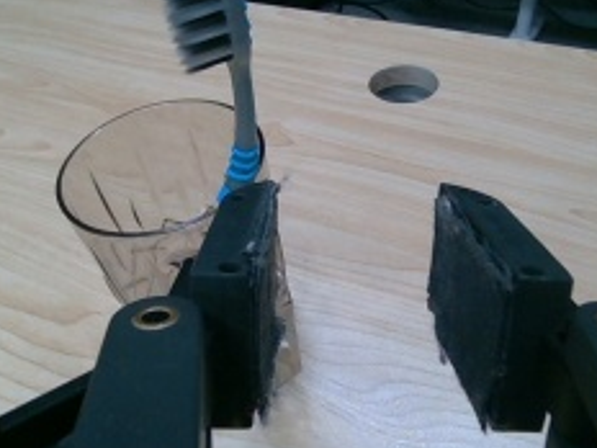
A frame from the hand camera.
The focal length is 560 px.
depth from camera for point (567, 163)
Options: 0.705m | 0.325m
0.325m
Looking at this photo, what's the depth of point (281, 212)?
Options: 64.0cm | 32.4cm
32.4cm
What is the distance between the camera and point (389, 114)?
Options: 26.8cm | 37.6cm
37.6cm
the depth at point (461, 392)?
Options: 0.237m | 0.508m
0.237m
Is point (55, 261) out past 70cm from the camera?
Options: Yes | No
No
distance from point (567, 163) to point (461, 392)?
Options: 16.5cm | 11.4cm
16.5cm
